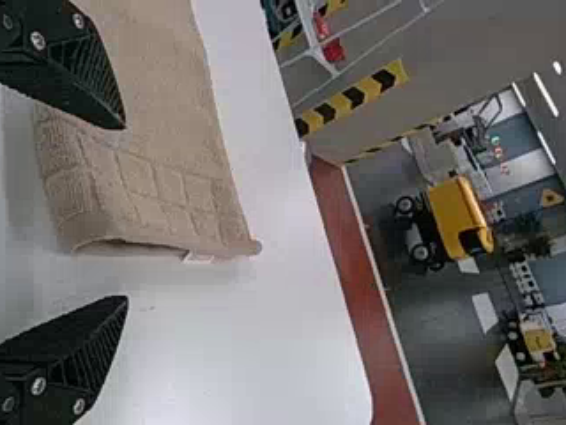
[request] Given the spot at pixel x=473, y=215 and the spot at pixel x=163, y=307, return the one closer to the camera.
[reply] the spot at pixel x=163, y=307
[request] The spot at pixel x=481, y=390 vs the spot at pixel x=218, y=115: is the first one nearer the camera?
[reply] no
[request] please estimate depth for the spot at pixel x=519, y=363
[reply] 7.2 metres
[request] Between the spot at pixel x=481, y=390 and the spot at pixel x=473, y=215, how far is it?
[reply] 2.1 metres
